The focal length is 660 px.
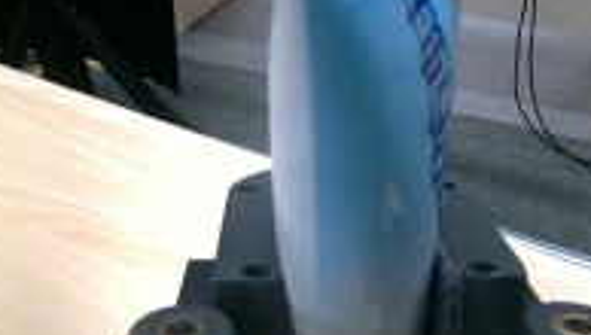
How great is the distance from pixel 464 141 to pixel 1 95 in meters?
1.150

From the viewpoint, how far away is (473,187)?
4.512 ft

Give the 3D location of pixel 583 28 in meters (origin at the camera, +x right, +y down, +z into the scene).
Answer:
(0.576, -0.277, 1.342)

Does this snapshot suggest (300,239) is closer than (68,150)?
Yes

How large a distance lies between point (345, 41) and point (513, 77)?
1.540m

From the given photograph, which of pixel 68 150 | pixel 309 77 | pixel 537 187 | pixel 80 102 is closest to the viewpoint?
pixel 309 77

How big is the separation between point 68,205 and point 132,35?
111.2 cm

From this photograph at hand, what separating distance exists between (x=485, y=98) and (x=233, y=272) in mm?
1561

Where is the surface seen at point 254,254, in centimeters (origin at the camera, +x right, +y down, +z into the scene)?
(-0.5, 1.1, 8.4)

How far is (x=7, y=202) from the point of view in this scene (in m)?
0.414

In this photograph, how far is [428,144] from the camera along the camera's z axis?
0.071m

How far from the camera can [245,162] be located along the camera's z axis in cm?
43.2

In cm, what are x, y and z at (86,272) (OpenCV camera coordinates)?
(-11.6, 5.8, 36.4)

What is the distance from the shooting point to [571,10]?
4.360 feet

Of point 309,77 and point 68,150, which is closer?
point 309,77

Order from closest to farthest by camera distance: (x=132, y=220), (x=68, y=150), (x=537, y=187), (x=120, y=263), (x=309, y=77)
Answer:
(x=309, y=77) → (x=120, y=263) → (x=132, y=220) → (x=68, y=150) → (x=537, y=187)

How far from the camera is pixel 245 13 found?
2.035 m

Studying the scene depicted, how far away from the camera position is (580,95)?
1484 mm

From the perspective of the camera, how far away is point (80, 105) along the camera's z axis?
499 millimetres

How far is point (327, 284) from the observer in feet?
0.246

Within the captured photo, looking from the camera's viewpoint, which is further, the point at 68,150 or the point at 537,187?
the point at 537,187
